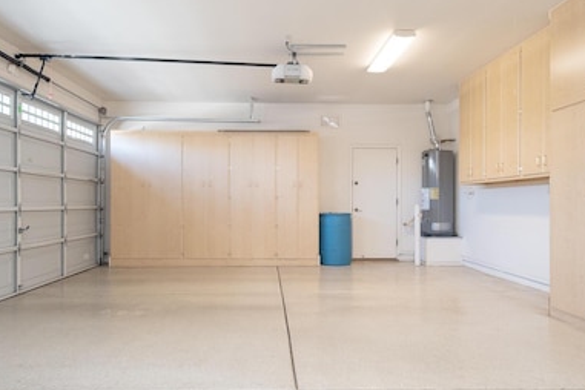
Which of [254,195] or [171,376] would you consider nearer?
[171,376]

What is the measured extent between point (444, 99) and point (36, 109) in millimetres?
6320

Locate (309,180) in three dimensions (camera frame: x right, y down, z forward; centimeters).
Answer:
(26, -26, 774)

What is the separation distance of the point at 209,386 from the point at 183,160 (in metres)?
5.41

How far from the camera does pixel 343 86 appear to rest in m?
6.98

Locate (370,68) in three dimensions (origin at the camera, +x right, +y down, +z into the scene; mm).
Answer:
(986, -1632, 5865)

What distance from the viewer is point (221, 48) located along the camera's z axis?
5094mm

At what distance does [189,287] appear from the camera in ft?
18.5

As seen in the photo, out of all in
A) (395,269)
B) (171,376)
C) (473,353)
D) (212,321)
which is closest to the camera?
(171,376)

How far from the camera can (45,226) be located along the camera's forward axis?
582 cm

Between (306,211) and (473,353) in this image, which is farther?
(306,211)

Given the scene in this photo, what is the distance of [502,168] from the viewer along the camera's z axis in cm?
578

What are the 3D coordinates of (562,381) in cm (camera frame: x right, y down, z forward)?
(155, 107, 282)

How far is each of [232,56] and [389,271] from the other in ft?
13.1

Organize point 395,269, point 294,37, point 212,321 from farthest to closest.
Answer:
1. point 395,269
2. point 294,37
3. point 212,321

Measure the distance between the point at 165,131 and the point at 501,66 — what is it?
512 centimetres

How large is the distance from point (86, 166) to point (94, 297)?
284 centimetres

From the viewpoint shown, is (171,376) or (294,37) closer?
(171,376)

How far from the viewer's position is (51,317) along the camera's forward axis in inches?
163

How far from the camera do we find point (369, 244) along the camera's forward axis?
331 inches

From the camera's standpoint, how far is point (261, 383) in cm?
268

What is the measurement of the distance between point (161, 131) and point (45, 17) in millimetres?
3499

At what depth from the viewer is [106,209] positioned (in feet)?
25.5
